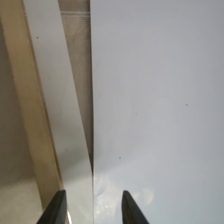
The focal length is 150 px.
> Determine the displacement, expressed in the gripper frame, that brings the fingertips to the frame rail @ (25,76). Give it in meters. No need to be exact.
The frame rail @ (25,76) is 0.05 m to the left, 0.06 m up and 0.05 m forward.
